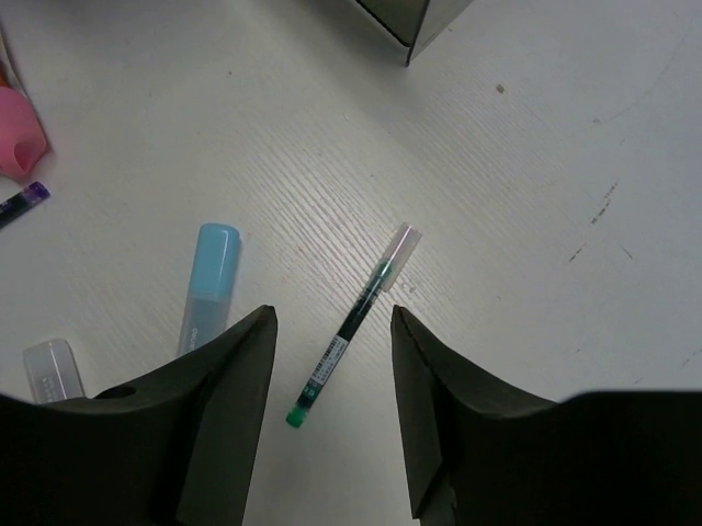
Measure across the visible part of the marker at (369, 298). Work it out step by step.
Real size ≈ 14.1 cm
Endpoints: (293, 426), (412, 228)
Size in the image = √((412 − 293)² + (426 − 228)²) = 231 px
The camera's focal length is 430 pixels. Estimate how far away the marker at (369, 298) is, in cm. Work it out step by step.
Distance = focal length × real size / size in the image = 430 × 14.1 / 231 = 26.2 cm
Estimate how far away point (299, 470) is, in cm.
25.2
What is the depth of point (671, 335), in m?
0.286
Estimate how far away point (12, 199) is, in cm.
25.5
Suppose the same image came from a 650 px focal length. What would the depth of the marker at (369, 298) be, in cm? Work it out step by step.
Distance = focal length × real size / size in the image = 650 × 14.1 / 231 = 39.7 cm
